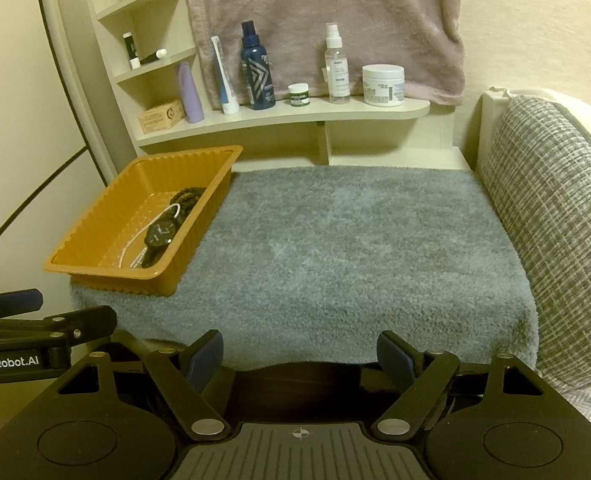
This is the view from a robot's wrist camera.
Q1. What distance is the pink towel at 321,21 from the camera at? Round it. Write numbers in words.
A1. Thirty-nine centimetres

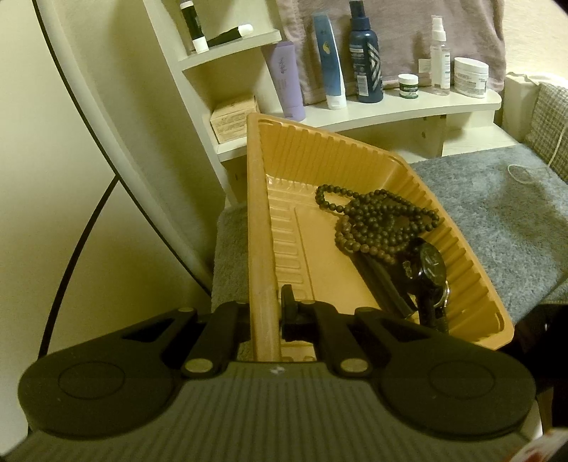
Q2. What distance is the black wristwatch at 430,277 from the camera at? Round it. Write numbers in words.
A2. Nineteen centimetres

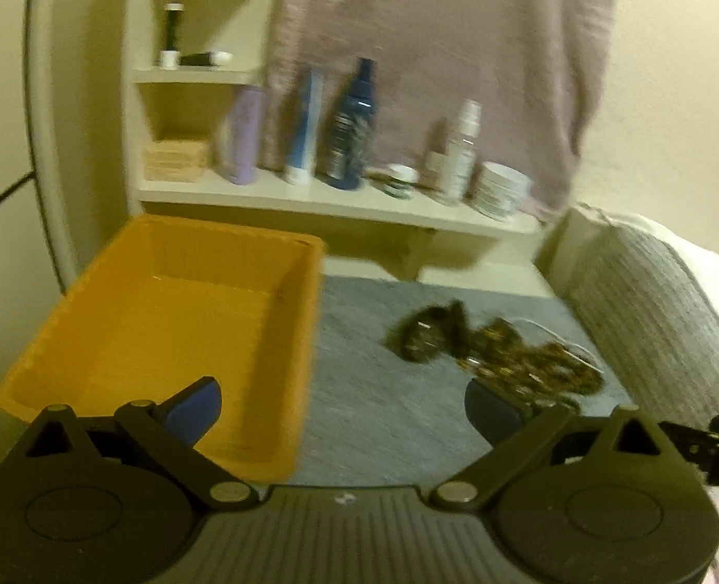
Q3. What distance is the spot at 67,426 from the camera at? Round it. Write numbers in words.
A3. Seven centimetres

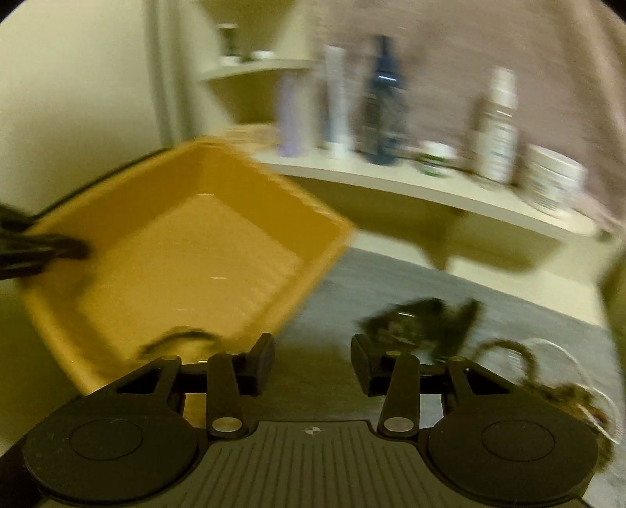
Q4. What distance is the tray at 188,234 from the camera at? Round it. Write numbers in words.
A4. Twenty-nine centimetres

